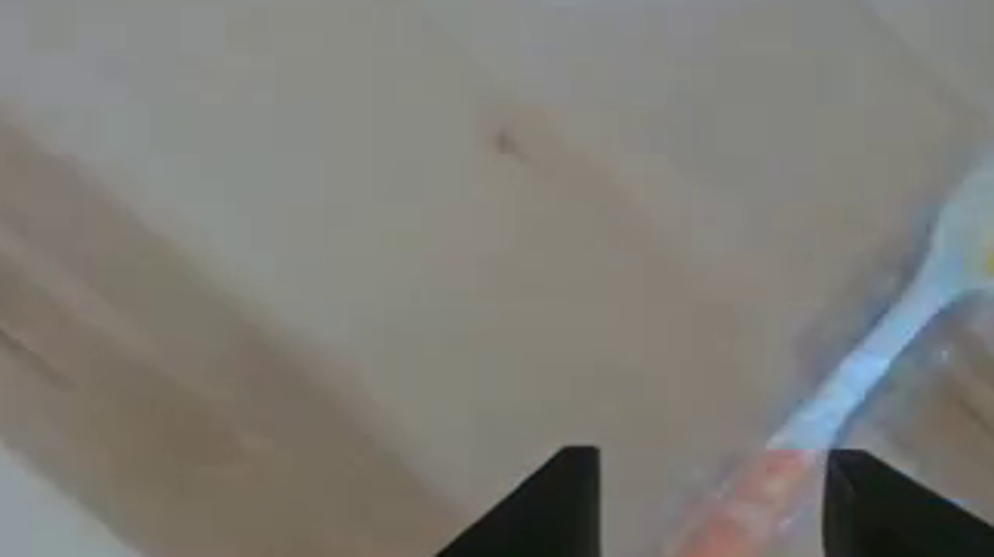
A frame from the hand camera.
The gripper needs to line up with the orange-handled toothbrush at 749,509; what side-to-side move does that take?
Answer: Right: 10 mm.
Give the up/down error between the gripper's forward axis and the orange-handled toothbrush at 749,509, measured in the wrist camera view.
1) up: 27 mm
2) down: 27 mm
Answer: 2)
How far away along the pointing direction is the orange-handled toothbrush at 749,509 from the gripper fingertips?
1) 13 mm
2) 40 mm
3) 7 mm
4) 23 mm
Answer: 2)
